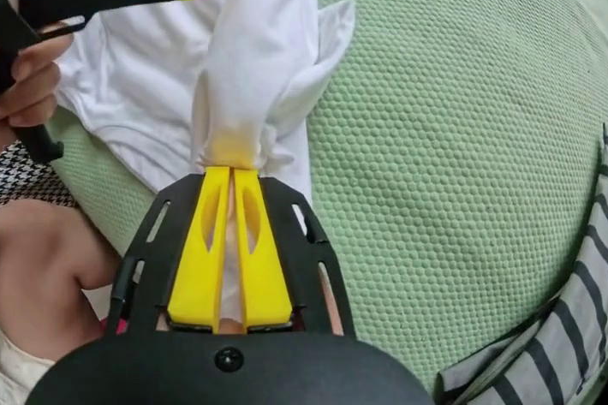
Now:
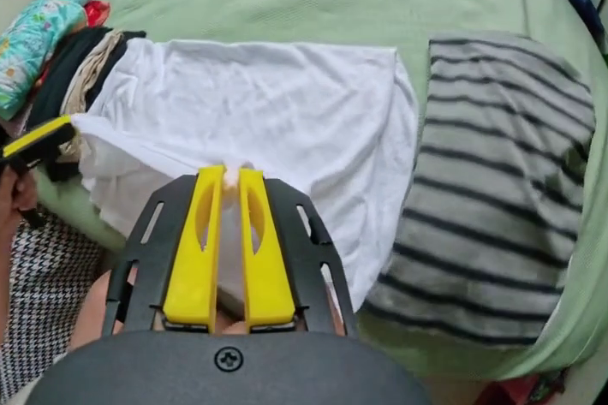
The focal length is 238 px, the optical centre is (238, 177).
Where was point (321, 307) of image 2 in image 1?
on the gripper
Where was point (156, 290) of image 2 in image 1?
on the gripper
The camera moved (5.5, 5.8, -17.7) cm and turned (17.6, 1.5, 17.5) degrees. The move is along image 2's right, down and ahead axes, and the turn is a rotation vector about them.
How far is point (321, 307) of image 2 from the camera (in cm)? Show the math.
In image 1: it moves with the camera, so can't triangulate
Depth by eye: about 6.0 cm
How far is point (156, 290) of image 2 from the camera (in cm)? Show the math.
In image 1: it moves with the camera, so can't triangulate
Depth by eye: about 6.4 cm
